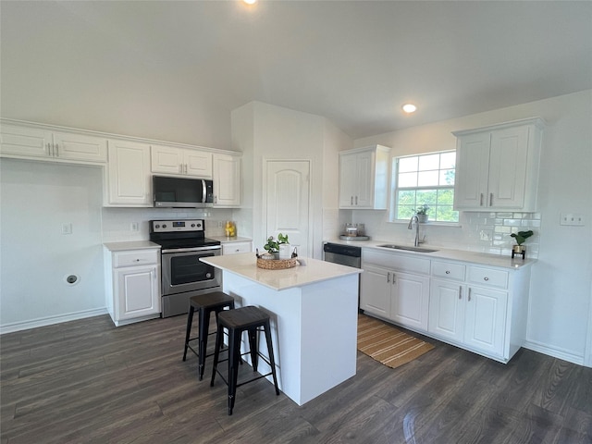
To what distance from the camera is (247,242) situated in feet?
13.9

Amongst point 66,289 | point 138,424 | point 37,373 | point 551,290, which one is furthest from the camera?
point 66,289

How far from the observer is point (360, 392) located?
221cm

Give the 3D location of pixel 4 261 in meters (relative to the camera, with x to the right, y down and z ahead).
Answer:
(-3.10, 0.42, 3.10)

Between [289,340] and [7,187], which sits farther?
[7,187]

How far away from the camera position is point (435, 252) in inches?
126

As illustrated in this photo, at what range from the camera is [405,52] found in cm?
275

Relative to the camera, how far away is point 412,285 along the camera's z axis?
128 inches

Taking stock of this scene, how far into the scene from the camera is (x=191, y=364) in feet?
8.43

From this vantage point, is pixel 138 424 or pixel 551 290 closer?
pixel 138 424

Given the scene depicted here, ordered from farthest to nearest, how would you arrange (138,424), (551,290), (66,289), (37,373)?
(66,289) → (551,290) → (37,373) → (138,424)

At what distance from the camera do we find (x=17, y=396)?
83.6 inches

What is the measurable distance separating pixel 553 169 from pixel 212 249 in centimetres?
384

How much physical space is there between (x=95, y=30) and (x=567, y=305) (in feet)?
18.0

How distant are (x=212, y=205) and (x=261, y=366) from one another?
2388 millimetres

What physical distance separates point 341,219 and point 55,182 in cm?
372

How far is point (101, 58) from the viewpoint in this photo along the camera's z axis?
3.30m

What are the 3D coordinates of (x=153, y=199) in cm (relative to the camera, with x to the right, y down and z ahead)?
(-180, -29, 368)

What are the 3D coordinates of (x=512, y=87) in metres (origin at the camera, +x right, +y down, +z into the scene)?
(2.10, -1.30, 2.82)

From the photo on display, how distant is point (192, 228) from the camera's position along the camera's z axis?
13.7ft

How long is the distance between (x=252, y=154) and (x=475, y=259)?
3005 millimetres

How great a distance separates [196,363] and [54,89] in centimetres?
328

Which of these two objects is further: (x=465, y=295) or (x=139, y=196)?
(x=139, y=196)
